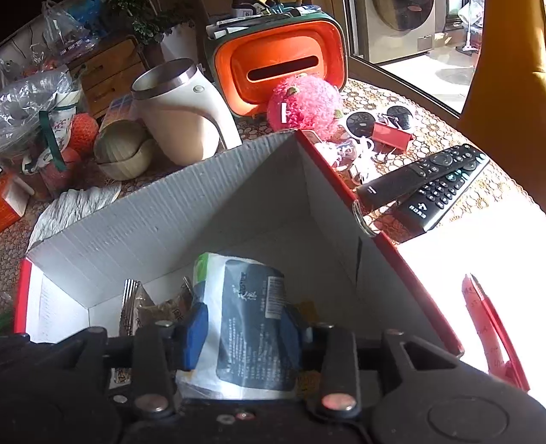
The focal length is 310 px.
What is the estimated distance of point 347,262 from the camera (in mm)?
264

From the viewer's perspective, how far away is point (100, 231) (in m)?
0.250

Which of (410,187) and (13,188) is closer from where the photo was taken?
(410,187)

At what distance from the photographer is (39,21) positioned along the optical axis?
1121 millimetres

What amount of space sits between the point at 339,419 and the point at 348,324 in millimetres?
211

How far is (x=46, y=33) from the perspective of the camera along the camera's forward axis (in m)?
1.113

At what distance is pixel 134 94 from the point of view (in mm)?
336

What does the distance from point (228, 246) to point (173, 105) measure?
0.569 feet

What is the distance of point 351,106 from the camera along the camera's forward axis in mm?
450

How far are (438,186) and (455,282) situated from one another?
0.106 metres

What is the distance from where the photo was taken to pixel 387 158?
36.6cm

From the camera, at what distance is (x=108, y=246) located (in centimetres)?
26.3

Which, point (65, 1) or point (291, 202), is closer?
point (291, 202)

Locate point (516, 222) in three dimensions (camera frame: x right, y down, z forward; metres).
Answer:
(0.274, -0.004, 0.278)

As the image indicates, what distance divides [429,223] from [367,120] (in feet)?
0.569

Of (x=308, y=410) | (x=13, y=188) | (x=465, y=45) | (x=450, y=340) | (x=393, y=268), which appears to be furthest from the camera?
(x=465, y=45)

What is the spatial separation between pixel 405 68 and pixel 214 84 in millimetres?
1598

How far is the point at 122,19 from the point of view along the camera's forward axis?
1315 millimetres

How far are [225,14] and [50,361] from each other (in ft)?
5.543

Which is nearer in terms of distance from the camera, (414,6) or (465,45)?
(414,6)

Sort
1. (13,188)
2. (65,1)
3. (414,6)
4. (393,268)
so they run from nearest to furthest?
(393,268) → (13,188) → (65,1) → (414,6)

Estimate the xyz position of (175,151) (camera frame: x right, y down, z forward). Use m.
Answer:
(-0.129, -0.095, 0.403)

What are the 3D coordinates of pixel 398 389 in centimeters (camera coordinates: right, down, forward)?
(2.8, 3.5, 5.7)
